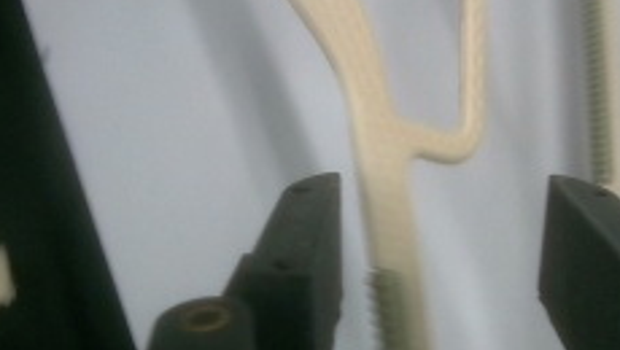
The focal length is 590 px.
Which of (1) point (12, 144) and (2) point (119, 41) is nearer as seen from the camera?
(2) point (119, 41)

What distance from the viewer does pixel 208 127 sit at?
0.614 feet

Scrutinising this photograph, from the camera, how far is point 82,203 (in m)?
0.190

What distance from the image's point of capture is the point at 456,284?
0.540ft

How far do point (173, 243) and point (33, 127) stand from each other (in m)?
0.131

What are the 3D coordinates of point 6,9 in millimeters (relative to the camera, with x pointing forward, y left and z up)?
(293, 139, 77)

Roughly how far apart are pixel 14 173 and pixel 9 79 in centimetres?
4.4

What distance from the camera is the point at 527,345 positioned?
0.158 m

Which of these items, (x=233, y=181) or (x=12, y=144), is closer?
(x=233, y=181)

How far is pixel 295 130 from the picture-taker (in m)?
0.182

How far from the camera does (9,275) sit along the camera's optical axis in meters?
0.268

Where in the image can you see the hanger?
(341, 20)

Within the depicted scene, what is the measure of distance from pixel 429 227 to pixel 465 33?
0.061 m

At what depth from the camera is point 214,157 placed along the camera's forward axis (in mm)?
185

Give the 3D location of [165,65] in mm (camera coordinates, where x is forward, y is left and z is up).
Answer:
(194, 45, 35)

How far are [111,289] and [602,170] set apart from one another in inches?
5.90

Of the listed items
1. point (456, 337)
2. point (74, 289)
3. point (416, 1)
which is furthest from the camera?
point (74, 289)

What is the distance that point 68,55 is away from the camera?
0.200 meters
